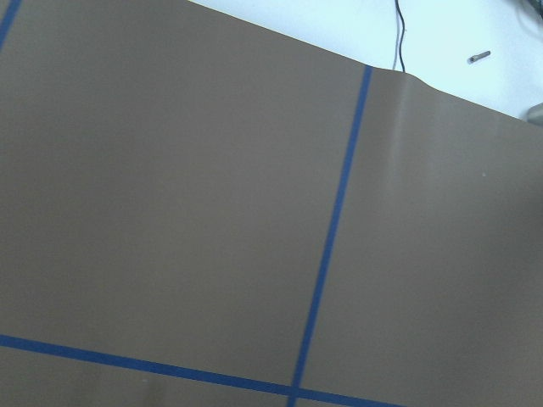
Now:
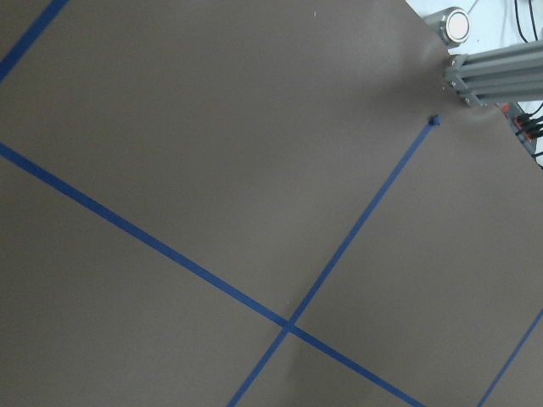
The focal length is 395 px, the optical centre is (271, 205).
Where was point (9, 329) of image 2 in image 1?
out of view
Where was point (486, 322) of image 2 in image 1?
out of view
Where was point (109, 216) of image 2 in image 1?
out of view
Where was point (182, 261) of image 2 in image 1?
out of view
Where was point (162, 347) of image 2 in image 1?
out of view
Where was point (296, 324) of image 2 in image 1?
out of view
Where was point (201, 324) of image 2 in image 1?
out of view
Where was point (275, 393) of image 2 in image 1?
out of view
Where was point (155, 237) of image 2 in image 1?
out of view
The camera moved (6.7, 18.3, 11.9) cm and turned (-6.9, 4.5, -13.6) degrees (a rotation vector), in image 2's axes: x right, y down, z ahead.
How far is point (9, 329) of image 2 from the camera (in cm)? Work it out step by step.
Same point in image 1: out of view, so can't triangulate
Depth by eye: about 37.0 cm
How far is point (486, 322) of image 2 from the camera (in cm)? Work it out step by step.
Same point in image 1: out of view, so can't triangulate
Depth by eye: about 62.6 cm
